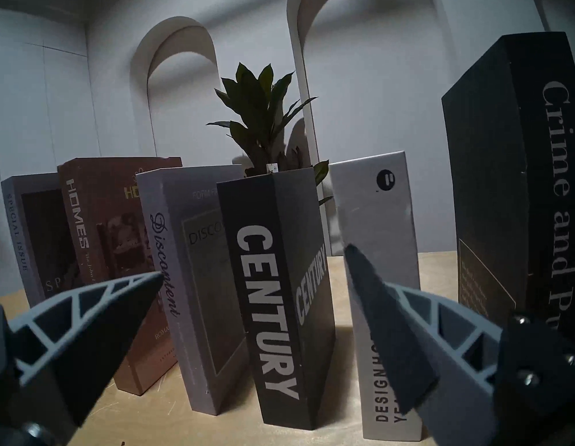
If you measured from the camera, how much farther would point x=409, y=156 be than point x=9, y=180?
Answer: approximately 130.2 cm
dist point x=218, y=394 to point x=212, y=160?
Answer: approximately 184.8 cm
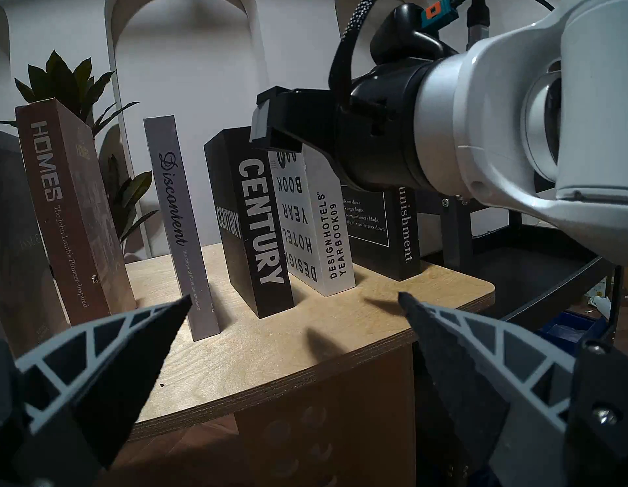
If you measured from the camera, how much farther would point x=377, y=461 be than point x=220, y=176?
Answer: approximately 19.9 cm
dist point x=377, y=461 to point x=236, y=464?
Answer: approximately 68.5 cm
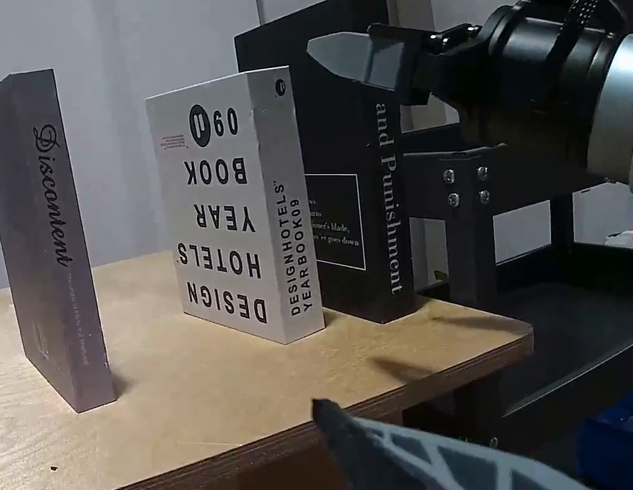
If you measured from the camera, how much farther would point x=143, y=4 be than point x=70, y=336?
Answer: approximately 137.2 cm
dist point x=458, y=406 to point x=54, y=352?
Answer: approximately 36.7 cm
